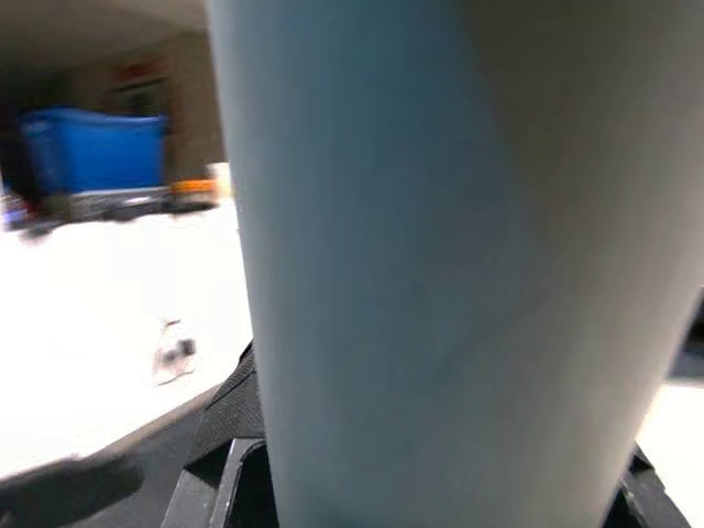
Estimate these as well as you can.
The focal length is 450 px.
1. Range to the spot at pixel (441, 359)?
48 mm.
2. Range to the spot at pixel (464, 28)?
36 mm.
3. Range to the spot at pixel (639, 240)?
44 mm.
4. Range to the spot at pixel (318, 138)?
42 mm.
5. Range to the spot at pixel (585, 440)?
54 mm.
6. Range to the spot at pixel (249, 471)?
65 mm.
